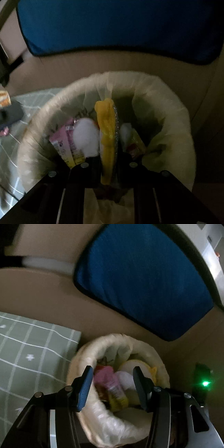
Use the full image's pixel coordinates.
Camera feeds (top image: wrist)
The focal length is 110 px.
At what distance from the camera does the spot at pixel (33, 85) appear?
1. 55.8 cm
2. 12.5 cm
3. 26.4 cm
3. 26.4 cm
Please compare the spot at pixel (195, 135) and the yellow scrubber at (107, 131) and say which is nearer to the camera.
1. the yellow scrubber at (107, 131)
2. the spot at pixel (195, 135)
1. the yellow scrubber at (107, 131)
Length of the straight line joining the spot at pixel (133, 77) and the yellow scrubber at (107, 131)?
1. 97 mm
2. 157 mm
1. 97 mm
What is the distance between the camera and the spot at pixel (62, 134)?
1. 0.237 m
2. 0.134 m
2. 0.134 m
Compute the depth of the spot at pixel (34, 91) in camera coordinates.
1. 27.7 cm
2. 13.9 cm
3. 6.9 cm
1. 27.7 cm
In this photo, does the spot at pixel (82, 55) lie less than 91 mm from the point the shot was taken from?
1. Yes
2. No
2. No
